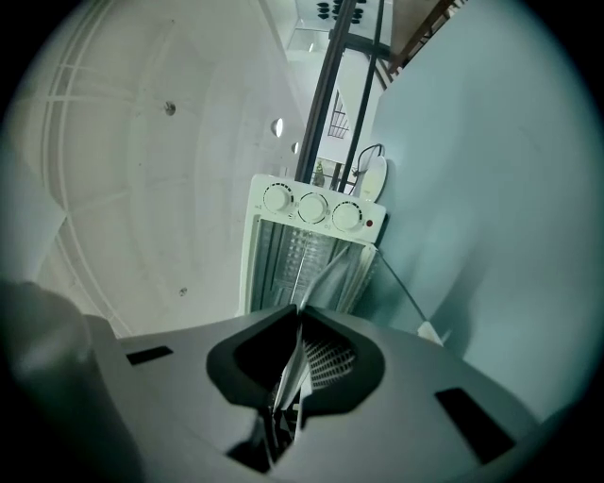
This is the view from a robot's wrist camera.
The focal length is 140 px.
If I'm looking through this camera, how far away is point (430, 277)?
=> Around 132 millimetres
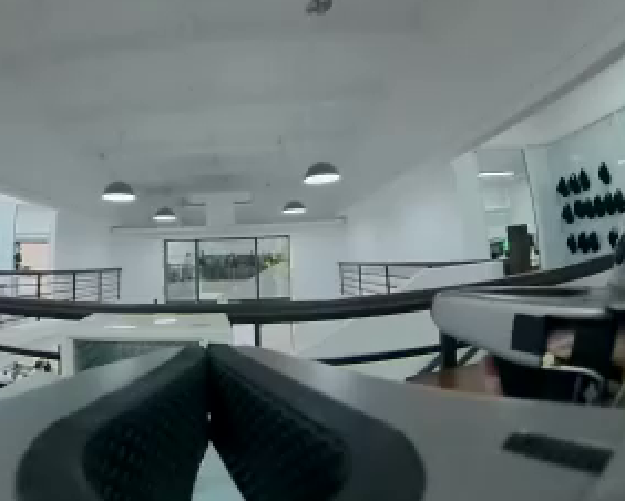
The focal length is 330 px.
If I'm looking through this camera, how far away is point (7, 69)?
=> Around 2251 millimetres
